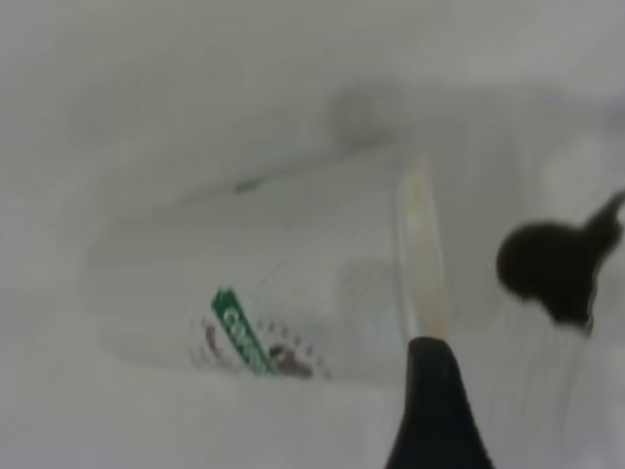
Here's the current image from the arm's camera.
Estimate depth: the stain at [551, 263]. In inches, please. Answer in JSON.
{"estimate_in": 10.4}
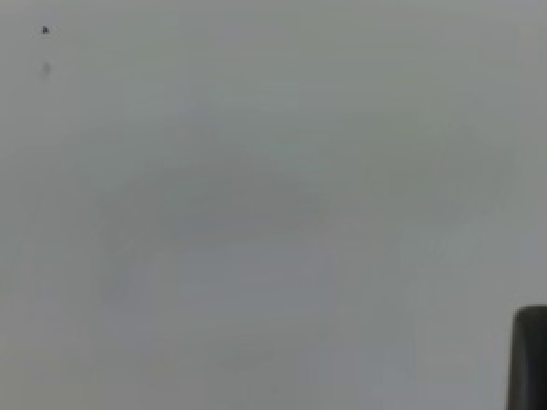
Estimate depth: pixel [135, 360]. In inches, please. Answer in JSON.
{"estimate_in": 19.1}
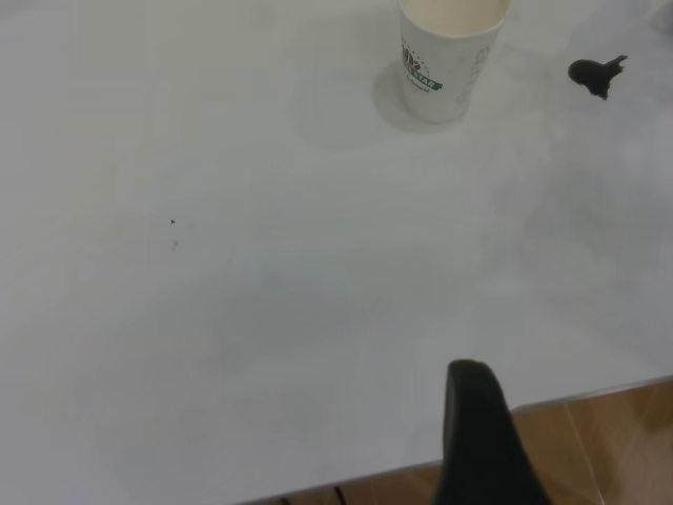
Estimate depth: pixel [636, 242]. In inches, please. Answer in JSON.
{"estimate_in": 20.7}
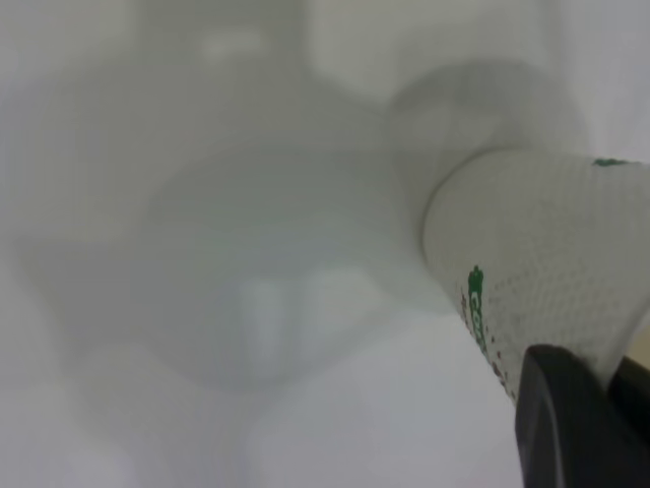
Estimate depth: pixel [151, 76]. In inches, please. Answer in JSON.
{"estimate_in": 7.6}
